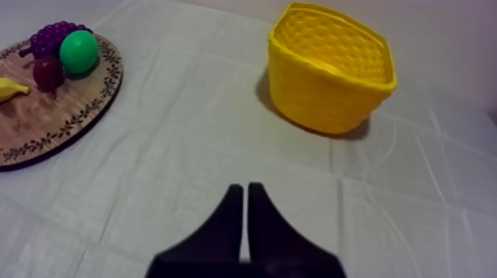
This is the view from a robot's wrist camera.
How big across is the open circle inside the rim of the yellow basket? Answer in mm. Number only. 205
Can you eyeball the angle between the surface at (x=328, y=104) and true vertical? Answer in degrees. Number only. 5
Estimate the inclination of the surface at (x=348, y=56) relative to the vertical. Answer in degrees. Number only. 26
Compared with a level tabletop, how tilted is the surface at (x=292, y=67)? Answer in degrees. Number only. 80
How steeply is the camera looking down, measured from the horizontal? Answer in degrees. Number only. 47
